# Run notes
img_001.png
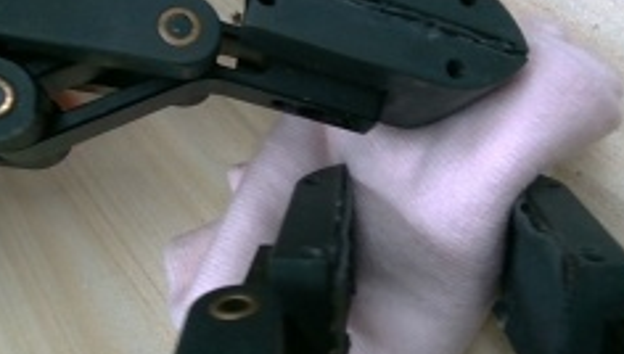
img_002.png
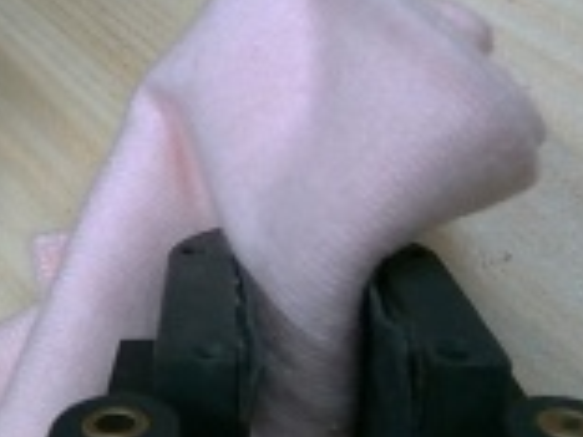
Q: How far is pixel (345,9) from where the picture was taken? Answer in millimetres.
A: approx. 87 millimeters
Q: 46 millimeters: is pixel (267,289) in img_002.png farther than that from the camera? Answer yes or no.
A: yes
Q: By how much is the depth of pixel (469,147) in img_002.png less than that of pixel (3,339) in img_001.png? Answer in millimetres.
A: 85 millimeters
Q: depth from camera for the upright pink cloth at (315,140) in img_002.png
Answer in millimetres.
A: approx. 86 millimeters
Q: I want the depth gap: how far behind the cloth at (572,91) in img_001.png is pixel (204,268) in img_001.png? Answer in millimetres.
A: approx. 28 millimeters
